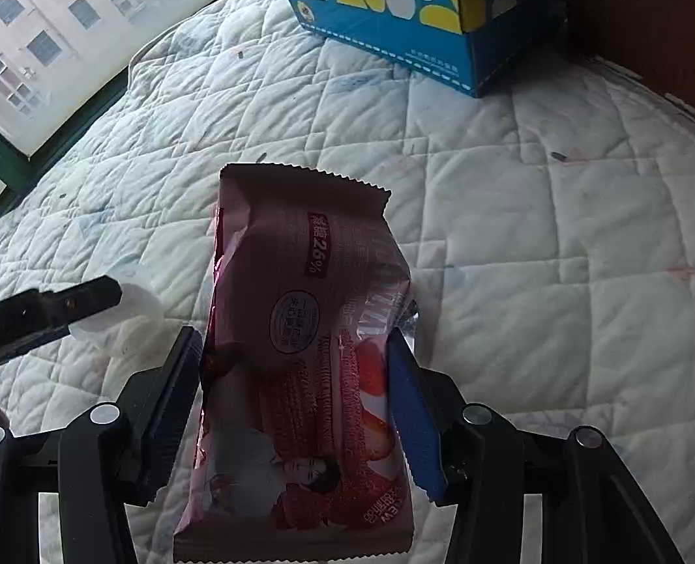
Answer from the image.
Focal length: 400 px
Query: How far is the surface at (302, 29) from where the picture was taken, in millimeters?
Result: Roughly 360 millimeters.
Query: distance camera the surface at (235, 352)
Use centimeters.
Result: About 10.5 centimeters.
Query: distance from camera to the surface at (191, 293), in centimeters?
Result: About 25.7 centimeters.
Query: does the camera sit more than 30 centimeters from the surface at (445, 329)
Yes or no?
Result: No
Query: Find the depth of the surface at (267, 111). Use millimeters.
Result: Its depth is about 313 millimeters.
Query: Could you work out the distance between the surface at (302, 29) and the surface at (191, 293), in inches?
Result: Close to 11.8 inches.
